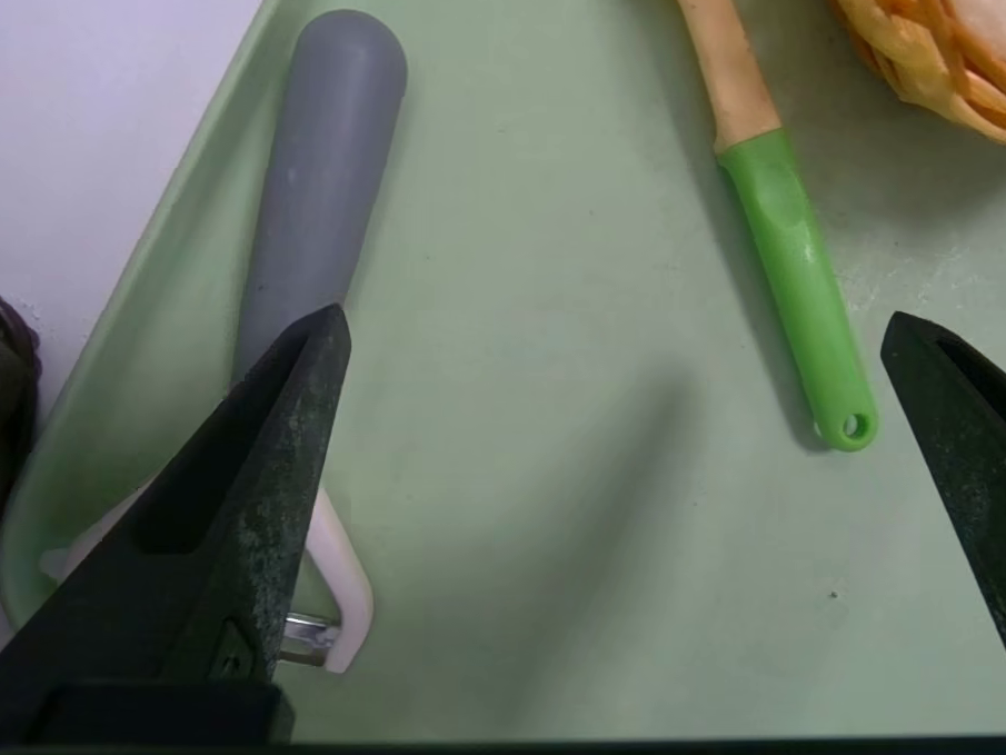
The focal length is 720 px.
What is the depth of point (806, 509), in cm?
17.7
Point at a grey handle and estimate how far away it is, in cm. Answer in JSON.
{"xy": [345, 89], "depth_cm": 14.8}
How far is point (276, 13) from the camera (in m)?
0.159
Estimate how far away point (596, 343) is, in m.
0.173
